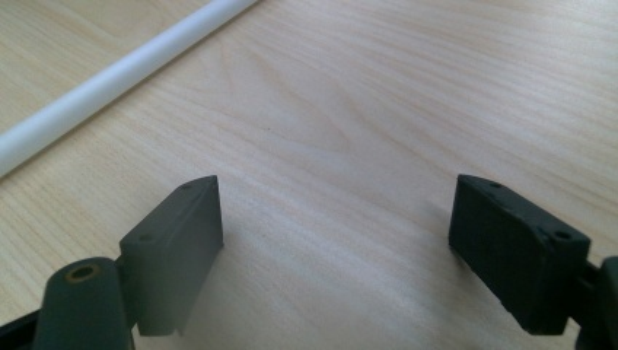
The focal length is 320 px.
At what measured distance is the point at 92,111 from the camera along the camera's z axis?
13.2 cm

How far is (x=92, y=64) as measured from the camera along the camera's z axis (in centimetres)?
14.6

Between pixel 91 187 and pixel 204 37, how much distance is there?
88mm

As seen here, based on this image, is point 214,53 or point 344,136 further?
point 214,53

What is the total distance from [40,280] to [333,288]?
92 millimetres

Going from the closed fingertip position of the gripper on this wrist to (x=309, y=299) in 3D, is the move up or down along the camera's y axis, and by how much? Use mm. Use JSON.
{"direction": "down", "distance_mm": 32}

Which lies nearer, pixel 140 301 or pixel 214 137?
pixel 140 301

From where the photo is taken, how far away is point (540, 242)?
62 mm

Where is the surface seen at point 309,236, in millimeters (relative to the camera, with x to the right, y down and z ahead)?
(0, 21, 106)

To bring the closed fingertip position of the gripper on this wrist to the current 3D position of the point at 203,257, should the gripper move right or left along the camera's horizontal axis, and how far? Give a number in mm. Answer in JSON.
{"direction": "left", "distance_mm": 35}

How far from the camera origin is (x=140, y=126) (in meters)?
0.129

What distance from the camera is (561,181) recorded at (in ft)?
0.380

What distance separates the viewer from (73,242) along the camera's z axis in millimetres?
105

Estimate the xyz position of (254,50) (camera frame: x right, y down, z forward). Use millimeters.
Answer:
(-26, -59, 151)

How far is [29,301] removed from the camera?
3.80 inches

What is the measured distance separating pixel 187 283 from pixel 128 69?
0.110 meters

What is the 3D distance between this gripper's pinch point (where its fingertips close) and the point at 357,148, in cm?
2.2

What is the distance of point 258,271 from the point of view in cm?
10.1

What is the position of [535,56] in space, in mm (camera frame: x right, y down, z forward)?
(107, -56, 148)

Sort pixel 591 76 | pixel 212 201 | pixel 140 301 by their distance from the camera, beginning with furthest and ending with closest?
pixel 591 76
pixel 212 201
pixel 140 301

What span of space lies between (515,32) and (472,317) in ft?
0.460

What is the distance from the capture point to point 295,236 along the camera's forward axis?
0.106 m

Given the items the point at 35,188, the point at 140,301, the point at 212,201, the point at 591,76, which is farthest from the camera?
the point at 591,76

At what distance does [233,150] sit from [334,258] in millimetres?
56

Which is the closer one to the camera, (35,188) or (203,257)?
(203,257)

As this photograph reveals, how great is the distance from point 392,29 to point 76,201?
15.7 cm

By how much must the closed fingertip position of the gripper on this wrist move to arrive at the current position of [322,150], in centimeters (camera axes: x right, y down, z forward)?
(-0.3, -1.6, 1.0)
